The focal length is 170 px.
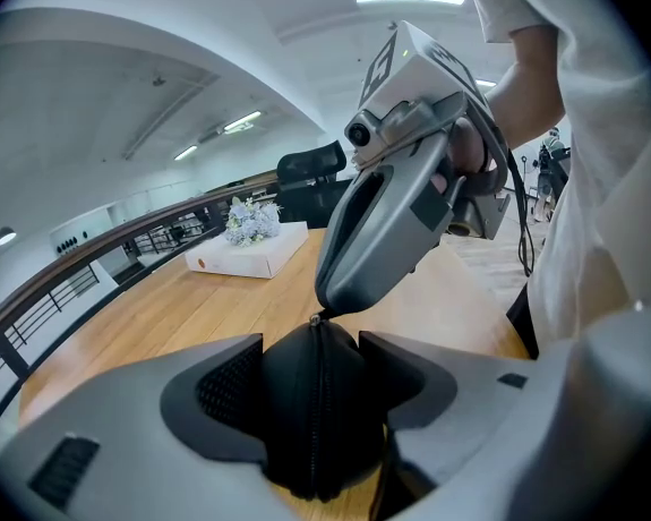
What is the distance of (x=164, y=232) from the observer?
10.750 ft

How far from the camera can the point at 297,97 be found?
2.209 metres

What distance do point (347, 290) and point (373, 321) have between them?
0.592 ft

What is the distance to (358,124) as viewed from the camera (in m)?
0.100

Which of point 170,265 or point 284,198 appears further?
point 284,198

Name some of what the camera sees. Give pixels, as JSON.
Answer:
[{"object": "black glasses case", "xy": [319, 436]}]

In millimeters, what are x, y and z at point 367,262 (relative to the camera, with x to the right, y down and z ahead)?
(18, 1, 74)

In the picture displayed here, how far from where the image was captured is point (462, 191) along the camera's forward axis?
0.306ft

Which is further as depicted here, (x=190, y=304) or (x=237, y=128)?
(x=237, y=128)

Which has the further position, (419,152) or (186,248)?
(186,248)

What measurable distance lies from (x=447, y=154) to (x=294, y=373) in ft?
0.459

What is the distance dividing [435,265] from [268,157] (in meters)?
5.137

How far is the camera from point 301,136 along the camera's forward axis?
383.6cm

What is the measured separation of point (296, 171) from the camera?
75.3cm

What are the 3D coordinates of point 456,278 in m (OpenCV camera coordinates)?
(0.242, 0.034, 0.278)

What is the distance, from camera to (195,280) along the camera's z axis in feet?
1.313

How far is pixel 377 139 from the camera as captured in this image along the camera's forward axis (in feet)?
0.328

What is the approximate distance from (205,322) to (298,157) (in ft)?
2.574
